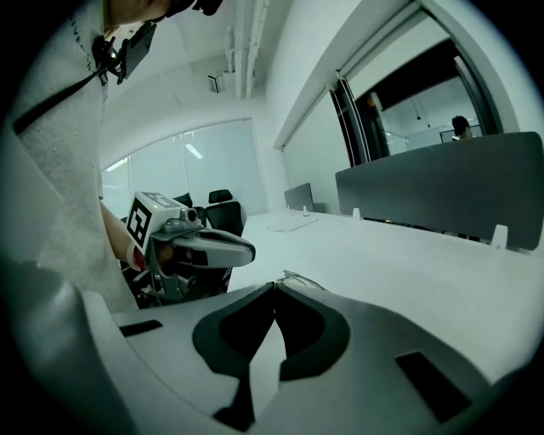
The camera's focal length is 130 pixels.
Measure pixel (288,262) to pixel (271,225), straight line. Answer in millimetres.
538mm.
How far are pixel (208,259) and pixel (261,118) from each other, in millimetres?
2567mm.
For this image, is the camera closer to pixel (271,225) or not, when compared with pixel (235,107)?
Yes.
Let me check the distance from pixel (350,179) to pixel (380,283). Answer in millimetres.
539mm.
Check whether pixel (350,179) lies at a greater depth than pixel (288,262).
Yes.
